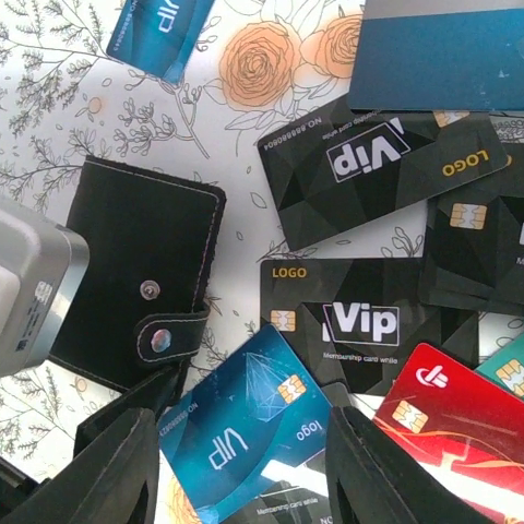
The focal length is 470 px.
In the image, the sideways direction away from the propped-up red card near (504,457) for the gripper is left.
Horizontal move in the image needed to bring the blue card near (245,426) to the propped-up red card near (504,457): right.
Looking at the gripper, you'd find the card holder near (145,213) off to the left in this shot.
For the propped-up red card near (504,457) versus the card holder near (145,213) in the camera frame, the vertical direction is down.
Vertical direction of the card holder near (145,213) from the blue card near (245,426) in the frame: up
